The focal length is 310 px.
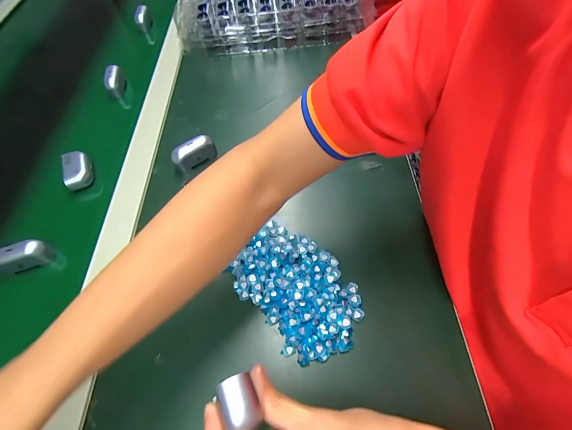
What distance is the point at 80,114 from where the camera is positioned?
1.125 metres

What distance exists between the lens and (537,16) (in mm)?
148

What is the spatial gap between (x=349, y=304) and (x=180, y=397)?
0.192 m

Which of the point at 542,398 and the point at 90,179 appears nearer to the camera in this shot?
the point at 542,398

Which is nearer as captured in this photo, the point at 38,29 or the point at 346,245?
the point at 346,245

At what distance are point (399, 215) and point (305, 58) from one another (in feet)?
1.170

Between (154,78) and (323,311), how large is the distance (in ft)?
1.610

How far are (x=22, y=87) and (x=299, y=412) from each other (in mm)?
1197

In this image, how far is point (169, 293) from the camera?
0.206m

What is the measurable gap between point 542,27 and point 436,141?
78 millimetres

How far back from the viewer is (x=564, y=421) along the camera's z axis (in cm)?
23.3

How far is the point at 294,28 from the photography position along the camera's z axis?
54.4 cm

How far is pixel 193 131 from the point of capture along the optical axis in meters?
0.472

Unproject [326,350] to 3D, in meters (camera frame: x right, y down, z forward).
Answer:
(0.038, 0.126, 0.289)

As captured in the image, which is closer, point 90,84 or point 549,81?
point 549,81

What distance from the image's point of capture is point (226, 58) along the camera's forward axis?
1.858 feet

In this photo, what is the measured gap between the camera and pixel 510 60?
16.0 centimetres

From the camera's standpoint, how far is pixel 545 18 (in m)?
0.147

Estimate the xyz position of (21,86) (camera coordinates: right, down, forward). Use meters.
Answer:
(-0.790, -0.382, 0.926)

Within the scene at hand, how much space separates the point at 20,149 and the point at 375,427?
1.332m

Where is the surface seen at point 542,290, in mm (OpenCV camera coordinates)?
(159, 47, 193)

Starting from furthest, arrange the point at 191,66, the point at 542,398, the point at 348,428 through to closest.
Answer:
the point at 191,66
the point at 542,398
the point at 348,428

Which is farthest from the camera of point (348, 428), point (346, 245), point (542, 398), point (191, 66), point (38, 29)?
point (38, 29)
